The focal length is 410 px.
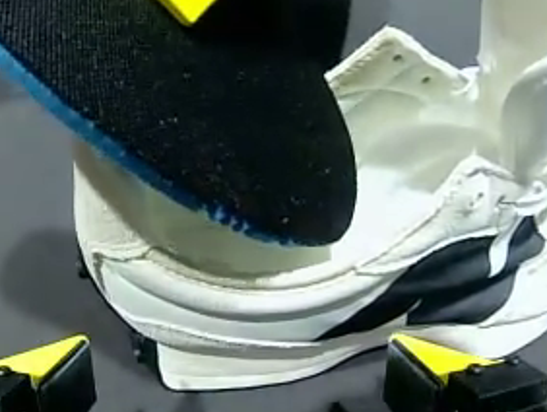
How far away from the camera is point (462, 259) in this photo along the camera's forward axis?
12.7 centimetres

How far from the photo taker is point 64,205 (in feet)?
0.818

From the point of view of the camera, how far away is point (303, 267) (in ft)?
0.399

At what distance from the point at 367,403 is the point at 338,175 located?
0.369 ft

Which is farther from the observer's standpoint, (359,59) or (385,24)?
(385,24)

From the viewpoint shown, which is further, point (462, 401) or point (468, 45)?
point (468, 45)

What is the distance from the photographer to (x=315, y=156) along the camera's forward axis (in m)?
0.117

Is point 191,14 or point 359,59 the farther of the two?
point 359,59

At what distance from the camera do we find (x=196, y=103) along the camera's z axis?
0.275 feet

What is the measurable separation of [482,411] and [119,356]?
173 mm

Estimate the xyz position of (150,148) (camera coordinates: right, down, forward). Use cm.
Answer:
(-2.2, -1.0, 7.2)

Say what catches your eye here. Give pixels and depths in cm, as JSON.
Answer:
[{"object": "insole", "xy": [76, 2], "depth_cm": 6.4}, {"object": "shoe", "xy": [425, 236], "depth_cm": 10.8}]

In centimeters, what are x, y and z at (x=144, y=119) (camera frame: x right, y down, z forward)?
(-2.4, -1.6, 7.2)

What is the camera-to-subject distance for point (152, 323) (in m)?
0.135

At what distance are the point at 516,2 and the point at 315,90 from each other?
0.250 feet

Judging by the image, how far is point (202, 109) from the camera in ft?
0.278

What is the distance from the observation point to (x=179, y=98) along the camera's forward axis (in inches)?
3.15

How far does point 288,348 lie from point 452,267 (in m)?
0.069
